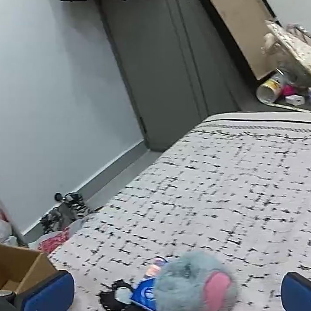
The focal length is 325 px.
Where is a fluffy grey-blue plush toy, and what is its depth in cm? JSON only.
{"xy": [196, 292], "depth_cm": 32.4}
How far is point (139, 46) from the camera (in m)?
1.53
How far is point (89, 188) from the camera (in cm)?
167.8
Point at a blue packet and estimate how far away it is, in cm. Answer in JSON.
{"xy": [144, 294], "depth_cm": 39.8}
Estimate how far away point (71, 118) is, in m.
1.54
